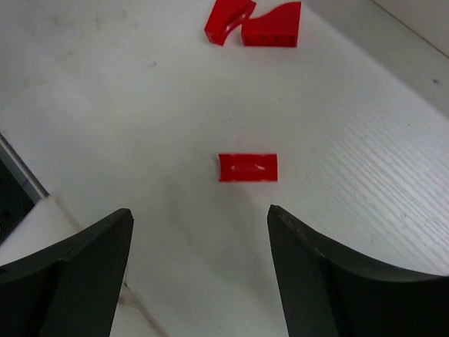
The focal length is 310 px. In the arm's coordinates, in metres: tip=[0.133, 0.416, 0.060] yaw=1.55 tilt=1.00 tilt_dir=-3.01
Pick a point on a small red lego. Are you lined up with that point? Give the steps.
Small red lego: pixel (276, 28)
Where the gripper would land if lowered straight down: (215, 212)
Gap right in the picture ~ 0.040 m
Gap up in the picture ~ 0.101 m
Picture right, in the arm's axes = (cos(yaw), sin(yaw)) = (cos(1.55), sin(1.55)) = (0.021, 1.000)
Picture up, in the arm's axes = (-sin(yaw), cos(yaw)) = (-1.000, 0.021)
Move = gap right * picture right + gap up * picture up = 0.040 * (0.021, 1.000) + 0.101 * (-1.000, 0.021) = (-0.100, 0.042) m
New position = tip + move = (0.133, 0.416) + (-0.100, 0.042) = (0.033, 0.458) m
Distance to move = sqrt((-0.100)**2 + 0.042**2) = 0.108 m
Lined up (within 0.02 m)? 0.108 >= 0.02, so no
